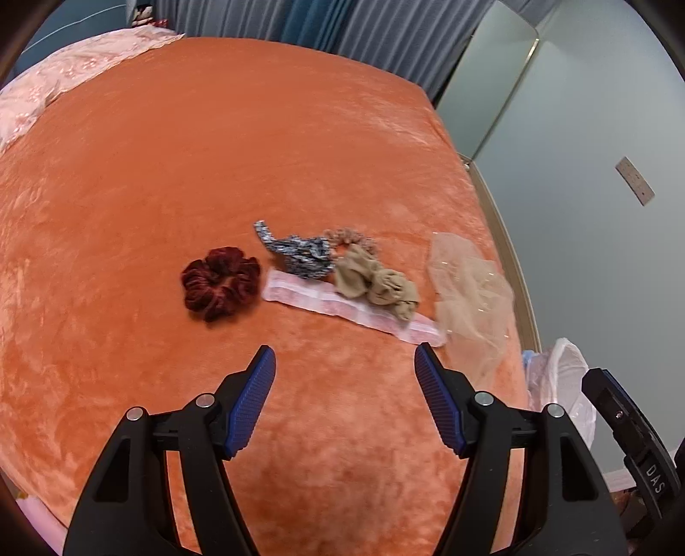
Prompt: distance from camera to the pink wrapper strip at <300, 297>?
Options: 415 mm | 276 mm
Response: 276 mm

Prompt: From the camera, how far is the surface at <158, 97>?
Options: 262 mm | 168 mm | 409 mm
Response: 409 mm

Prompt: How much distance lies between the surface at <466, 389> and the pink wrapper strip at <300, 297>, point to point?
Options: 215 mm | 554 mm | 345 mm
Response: 215 mm

